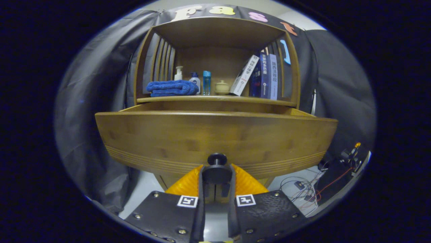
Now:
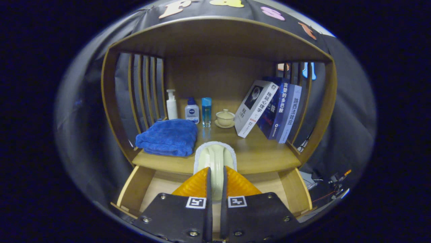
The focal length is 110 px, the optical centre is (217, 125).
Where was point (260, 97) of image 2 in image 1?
[246, 64]
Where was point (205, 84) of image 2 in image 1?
[206, 66]
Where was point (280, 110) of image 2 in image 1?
[264, 72]
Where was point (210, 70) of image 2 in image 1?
[210, 56]
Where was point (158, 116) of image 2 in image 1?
hidden
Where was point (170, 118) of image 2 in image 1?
hidden
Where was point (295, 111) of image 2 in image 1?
[276, 71]
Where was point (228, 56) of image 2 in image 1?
[223, 47]
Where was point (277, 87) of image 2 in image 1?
[258, 58]
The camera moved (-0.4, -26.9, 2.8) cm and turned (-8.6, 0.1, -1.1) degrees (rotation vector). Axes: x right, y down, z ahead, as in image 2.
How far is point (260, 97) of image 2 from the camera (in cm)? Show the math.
Match in image 1: (246, 64)
Lens distortion: too large to triangulate
Depth ≈ 34.9 cm
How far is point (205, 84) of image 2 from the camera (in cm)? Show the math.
Match in image 1: (206, 66)
Lens distortion: too large to triangulate
Depth ≈ 46.7 cm
